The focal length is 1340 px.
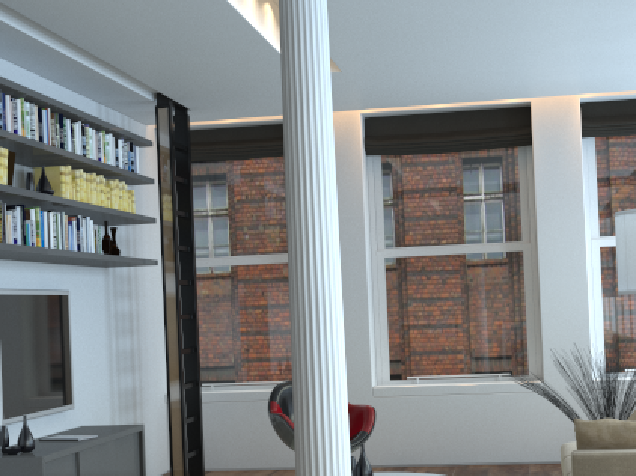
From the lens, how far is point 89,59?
8.74 metres

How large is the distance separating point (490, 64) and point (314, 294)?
543 centimetres

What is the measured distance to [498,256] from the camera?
11490mm

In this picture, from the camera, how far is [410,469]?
11027mm

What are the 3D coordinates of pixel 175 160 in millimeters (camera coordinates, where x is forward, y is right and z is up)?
(10695, -1140, 618)

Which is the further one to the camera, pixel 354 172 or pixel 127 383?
pixel 354 172

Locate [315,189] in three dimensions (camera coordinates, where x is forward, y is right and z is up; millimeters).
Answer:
(4235, -8, 154)

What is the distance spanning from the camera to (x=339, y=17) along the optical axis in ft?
25.0

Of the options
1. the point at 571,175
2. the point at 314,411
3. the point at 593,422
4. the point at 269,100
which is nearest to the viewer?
the point at 314,411

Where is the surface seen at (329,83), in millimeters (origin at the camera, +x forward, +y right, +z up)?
(4300, 35, 493)

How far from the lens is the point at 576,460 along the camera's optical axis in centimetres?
658

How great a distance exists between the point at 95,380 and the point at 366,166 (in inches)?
130

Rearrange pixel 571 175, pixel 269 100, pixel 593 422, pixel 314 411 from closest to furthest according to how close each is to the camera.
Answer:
1. pixel 314 411
2. pixel 593 422
3. pixel 269 100
4. pixel 571 175

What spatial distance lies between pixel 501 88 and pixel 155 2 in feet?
13.3

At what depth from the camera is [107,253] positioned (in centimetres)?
907

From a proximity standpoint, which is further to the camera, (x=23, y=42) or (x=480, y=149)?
(x=480, y=149)

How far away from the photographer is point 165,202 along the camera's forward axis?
400 inches

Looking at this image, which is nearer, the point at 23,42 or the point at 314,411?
the point at 314,411

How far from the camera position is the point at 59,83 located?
9268 mm

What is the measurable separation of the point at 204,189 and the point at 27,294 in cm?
381

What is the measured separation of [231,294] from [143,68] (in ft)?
11.2

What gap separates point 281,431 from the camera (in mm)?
9458

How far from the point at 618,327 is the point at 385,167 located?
2.41 metres
